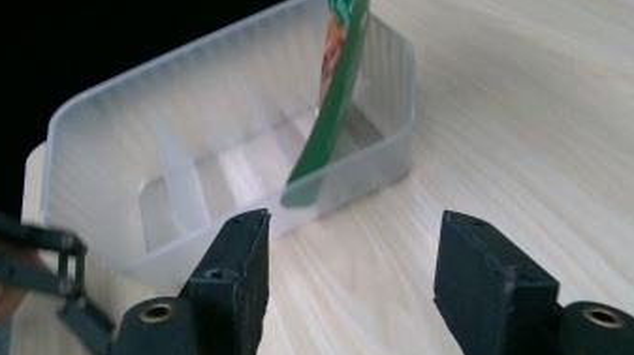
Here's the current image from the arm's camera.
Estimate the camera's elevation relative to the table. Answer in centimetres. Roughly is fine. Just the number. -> 23
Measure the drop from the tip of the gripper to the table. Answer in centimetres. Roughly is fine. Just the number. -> 14
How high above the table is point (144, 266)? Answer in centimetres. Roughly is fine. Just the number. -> 5
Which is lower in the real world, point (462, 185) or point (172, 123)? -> point (462, 185)
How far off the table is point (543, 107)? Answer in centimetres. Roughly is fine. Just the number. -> 0
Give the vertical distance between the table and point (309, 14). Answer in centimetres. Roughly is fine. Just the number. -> 8
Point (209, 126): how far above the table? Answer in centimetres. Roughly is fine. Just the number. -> 3
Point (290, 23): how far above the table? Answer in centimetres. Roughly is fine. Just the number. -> 8
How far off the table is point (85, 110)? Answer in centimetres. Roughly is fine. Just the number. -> 9
